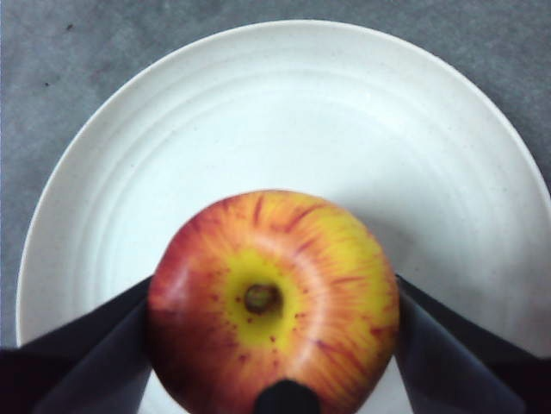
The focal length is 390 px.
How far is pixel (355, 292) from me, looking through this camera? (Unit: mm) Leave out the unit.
88
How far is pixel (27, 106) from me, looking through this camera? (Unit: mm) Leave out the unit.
217
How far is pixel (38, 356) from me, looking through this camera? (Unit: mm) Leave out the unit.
71
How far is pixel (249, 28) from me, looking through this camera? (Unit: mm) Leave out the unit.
176
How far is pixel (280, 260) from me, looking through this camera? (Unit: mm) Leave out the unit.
93
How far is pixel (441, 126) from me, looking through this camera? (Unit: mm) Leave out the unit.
156
